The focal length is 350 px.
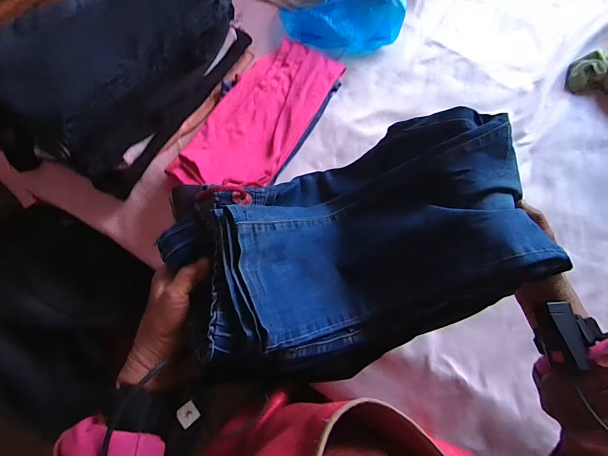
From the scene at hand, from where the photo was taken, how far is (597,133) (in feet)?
2.510

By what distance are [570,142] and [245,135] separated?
2.303 ft

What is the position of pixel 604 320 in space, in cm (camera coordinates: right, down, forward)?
(56.4, 17.3, 64.9)

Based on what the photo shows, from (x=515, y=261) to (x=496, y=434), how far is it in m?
0.412

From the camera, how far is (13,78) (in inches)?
20.82

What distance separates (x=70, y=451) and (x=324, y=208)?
0.347 m

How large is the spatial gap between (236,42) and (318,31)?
18.2cm

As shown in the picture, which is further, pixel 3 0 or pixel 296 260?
pixel 3 0

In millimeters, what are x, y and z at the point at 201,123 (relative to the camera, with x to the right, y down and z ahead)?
(-213, -217, 717)

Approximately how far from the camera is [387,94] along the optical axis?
30.65 inches

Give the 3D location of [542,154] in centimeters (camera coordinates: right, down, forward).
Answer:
(51.6, -15.9, 74.9)

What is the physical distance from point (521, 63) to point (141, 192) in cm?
89.9

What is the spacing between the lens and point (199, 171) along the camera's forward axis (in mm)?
618

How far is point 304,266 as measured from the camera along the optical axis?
0.392 meters

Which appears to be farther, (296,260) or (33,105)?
(33,105)

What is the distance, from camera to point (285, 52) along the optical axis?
767 millimetres

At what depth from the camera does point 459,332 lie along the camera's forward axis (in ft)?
2.066

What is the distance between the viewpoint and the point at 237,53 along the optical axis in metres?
0.761

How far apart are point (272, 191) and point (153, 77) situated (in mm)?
395

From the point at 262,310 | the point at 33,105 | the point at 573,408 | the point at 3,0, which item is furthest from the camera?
the point at 3,0

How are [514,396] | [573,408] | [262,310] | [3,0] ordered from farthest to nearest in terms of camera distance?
[3,0] > [514,396] > [573,408] > [262,310]

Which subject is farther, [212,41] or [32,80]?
[212,41]

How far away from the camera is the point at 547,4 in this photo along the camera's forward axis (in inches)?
34.09
